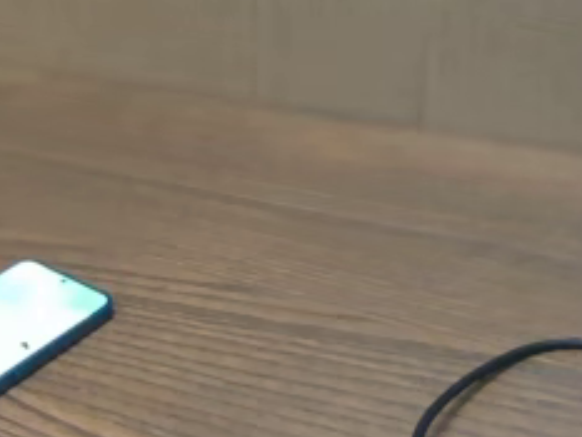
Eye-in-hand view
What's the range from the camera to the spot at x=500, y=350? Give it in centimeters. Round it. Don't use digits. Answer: Forty-one centimetres
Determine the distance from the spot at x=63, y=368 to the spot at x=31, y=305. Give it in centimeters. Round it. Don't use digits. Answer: Five centimetres
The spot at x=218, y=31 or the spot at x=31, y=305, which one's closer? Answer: The spot at x=31, y=305
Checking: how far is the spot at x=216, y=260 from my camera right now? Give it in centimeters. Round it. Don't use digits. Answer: Forty-eight centimetres
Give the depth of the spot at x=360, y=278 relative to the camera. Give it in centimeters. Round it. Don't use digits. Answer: Forty-seven centimetres
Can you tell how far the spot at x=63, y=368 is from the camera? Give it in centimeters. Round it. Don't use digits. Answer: Forty centimetres
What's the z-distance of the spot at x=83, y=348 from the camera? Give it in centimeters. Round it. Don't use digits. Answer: Forty-one centimetres
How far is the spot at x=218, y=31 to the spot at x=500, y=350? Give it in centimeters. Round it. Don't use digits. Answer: Forty centimetres
